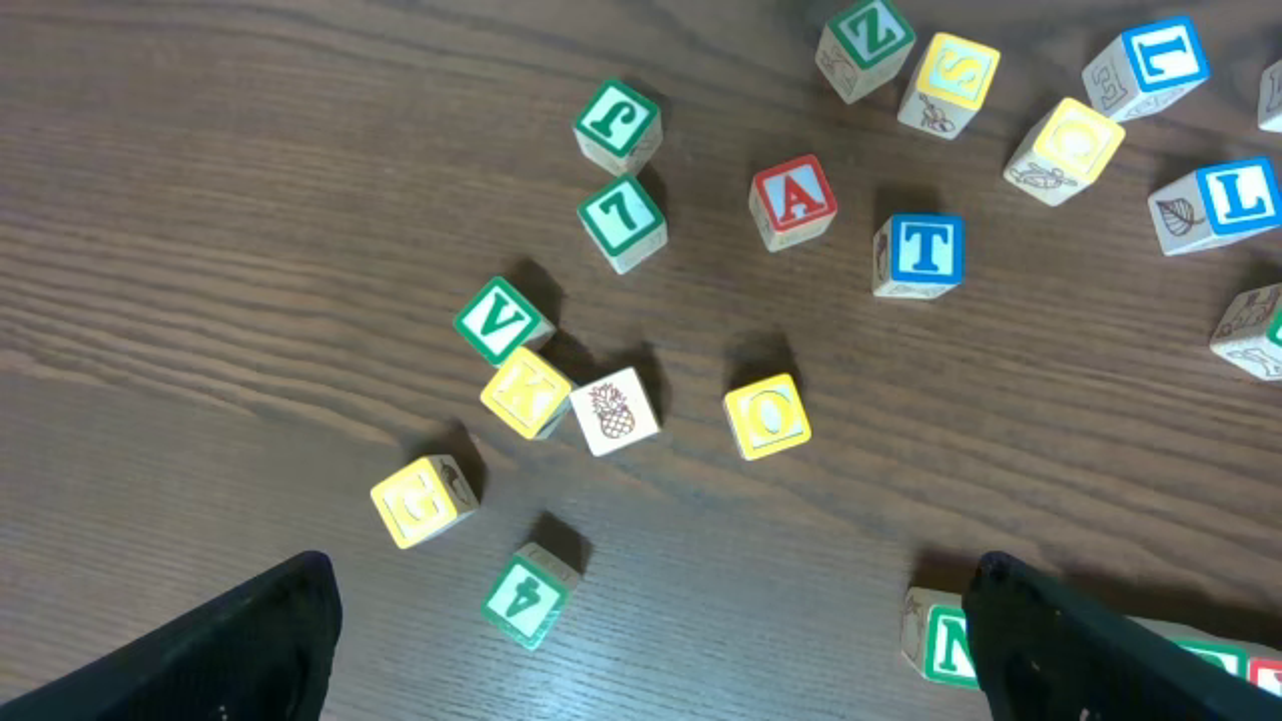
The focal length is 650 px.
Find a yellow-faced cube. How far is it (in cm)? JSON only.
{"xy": [764, 407], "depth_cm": 27.5}
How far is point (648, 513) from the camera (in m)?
0.30
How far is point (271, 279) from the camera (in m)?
0.33
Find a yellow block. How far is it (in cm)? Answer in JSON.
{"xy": [1078, 139], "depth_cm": 27.8}
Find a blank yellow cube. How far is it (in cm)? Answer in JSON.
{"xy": [425, 499], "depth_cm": 28.0}
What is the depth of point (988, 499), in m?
0.29
